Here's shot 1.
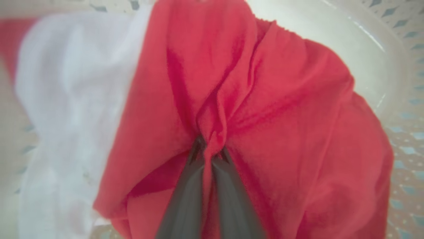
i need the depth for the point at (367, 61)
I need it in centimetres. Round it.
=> 12
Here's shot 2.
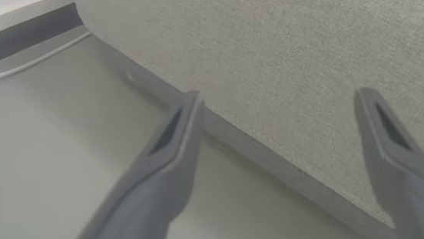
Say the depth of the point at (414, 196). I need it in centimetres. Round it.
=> 7
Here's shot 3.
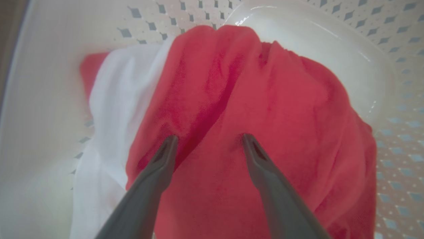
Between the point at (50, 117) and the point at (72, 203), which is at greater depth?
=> point at (72, 203)
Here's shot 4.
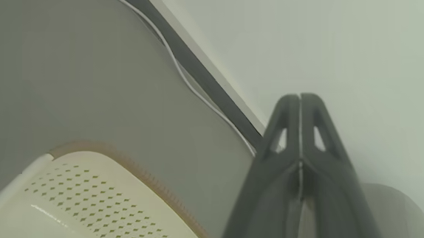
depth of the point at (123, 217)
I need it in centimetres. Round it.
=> 53
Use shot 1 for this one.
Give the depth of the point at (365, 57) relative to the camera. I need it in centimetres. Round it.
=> 12
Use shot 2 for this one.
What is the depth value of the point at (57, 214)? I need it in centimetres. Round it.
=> 42
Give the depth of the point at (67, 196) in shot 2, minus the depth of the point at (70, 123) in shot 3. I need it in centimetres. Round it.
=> 32
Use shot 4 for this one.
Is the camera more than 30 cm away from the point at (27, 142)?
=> yes
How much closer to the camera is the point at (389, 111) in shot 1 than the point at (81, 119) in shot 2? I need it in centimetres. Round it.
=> 38
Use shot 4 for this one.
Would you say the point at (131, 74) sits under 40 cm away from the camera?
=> no
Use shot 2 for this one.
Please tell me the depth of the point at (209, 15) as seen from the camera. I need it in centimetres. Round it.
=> 30
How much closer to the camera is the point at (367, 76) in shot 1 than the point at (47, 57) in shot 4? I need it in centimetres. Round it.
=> 48
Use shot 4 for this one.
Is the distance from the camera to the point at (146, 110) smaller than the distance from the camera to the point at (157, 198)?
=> no
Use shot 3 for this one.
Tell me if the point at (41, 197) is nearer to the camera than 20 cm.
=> yes
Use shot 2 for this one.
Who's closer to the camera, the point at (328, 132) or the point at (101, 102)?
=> point at (328, 132)
